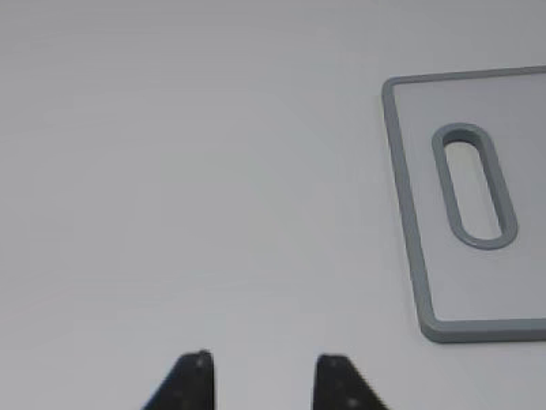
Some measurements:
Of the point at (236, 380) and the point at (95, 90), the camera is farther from the point at (95, 90).
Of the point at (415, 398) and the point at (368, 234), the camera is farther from the point at (368, 234).
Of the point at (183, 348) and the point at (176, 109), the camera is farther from the point at (176, 109).
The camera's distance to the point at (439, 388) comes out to 35.9 cm.
